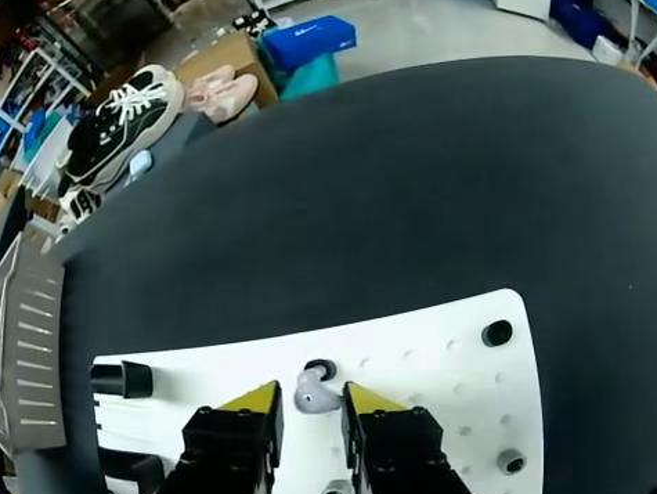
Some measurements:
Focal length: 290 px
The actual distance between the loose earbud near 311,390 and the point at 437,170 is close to 5.4 in.
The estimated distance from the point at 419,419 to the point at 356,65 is 67.4 in.
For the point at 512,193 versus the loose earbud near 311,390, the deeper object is the point at 512,193.
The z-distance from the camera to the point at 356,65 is 55.2 in.
